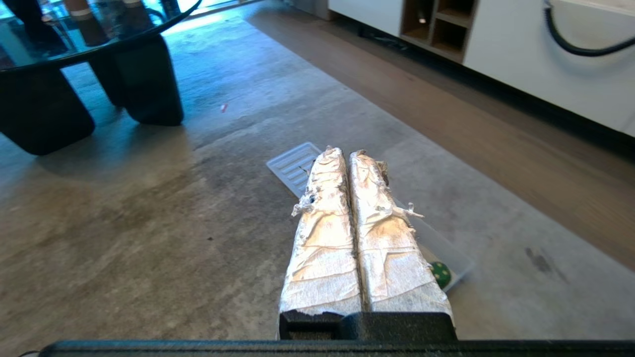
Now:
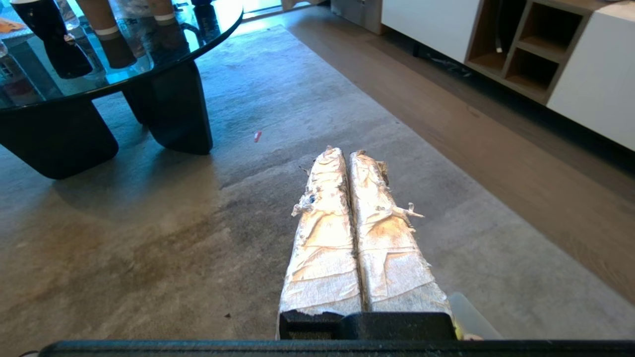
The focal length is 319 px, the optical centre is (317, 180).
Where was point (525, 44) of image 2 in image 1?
[442, 15]
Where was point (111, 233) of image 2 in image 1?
[99, 191]
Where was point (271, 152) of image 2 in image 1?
[237, 119]
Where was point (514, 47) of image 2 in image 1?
[434, 18]
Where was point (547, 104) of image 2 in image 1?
[463, 63]
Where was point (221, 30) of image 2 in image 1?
[182, 10]
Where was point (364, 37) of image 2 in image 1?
[315, 23]
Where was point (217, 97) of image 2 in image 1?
[184, 80]
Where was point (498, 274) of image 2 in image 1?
[426, 189]
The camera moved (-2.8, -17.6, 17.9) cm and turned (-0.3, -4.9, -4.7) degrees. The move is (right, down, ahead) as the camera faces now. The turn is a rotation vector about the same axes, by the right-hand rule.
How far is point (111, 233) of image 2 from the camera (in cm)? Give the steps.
Match in image 1: (99, 191)
Lens distortion: small
Corrected for the turn = (99, 191) rotated by (0.3, 4.9, 4.7) degrees = (137, 173)
Shift in y = 173 - 233 = -60 px
Pixels from centre = 173 - 180 = -7 px
Depth = (focal length * move down - pixels from centre * move ahead) / shift = (319 * (-17.6) - (-7) * 17.9) / (-60) = (-5614.4 - (-125.3)) / (-60) = -5489.1 / (-60) = 91.5 cm
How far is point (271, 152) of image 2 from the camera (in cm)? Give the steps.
Match in image 1: (237, 119)
Lens distortion: small
Corrected for the turn = (237, 119) rotated by (0.3, 4.9, 4.7) degrees = (271, 113)
Shift in y = 113 - 152 = -39 px
Pixels from centre = 113 - 180 = -67 px
Depth = (focal length * move down - pixels from centre * move ahead) / shift = (319 * (-17.6) - (-67) * 17.9) / (-39) = (-5614.4 - (-1199.3)) / (-39) = -4415.1 / (-39) = 113.2 cm
